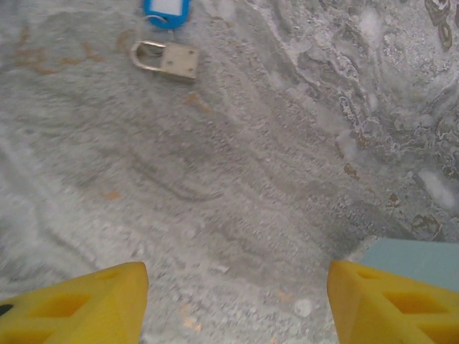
Image-frame vertical shift to point the fingers at the small padlock at pixel (x=166, y=59) = Up.
the small padlock at pixel (x=166, y=59) forward offset from the jaw tips along the approach axis = 8 cm.
the small padlock at pixel (x=166, y=59) lateral offset from jaws = 4 cm left.
